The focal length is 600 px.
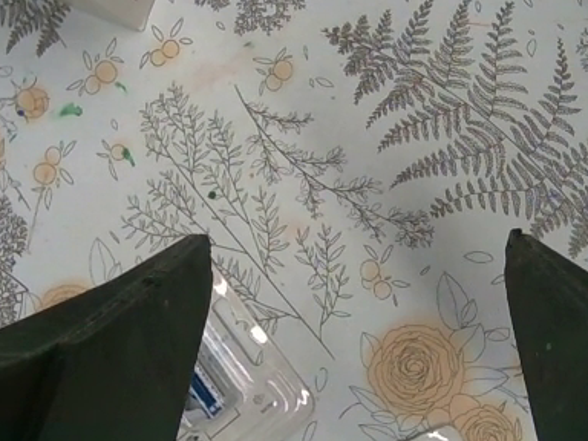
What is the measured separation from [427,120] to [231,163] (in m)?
0.097

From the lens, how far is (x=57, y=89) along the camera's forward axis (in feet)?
1.062

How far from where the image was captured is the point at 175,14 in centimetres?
30.8

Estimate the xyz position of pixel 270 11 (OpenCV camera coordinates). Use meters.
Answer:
(-0.012, -0.104, 0.294)

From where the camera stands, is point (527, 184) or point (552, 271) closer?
point (552, 271)

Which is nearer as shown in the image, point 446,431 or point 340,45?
point 446,431

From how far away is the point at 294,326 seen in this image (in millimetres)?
285

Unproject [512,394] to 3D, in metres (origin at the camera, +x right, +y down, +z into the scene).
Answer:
(0.095, 0.076, 0.258)

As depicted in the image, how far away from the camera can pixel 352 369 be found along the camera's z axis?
0.277m

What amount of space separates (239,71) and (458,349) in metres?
0.168

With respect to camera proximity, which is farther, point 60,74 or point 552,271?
point 60,74

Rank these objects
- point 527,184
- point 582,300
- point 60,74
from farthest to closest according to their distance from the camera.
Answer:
point 60,74, point 527,184, point 582,300

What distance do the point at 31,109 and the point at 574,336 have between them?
0.304 meters

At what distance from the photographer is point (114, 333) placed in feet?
0.320

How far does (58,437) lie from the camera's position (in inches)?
3.24

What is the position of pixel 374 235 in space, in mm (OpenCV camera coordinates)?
(37, 7, 277)

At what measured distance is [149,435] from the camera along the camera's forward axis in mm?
114

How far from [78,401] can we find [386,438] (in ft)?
0.693

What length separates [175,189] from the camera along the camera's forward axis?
0.304 metres

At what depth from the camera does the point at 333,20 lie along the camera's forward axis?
0.938ft

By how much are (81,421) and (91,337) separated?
11 mm

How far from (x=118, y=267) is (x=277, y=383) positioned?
98 millimetres

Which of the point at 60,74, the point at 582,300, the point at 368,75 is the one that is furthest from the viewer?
the point at 60,74
